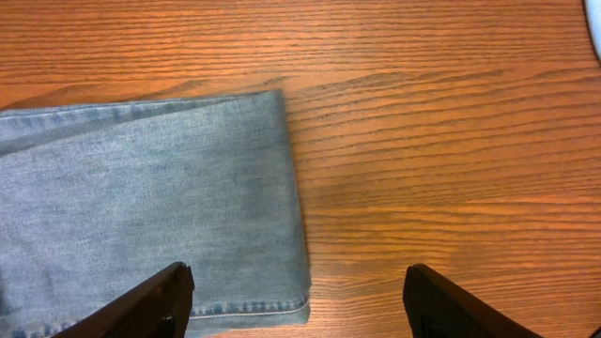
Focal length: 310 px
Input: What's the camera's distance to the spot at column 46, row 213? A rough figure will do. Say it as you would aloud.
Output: Twenty-seven centimetres
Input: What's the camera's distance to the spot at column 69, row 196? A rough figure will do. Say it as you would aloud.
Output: Twenty-seven centimetres
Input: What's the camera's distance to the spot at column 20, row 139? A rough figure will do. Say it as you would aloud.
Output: Twenty-six centimetres
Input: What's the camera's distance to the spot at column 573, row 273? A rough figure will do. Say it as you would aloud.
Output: Thirty centimetres
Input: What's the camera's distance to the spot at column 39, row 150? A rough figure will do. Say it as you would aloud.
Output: Twenty-six centimetres
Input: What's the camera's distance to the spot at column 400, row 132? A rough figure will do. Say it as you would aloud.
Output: Twenty-seven centimetres
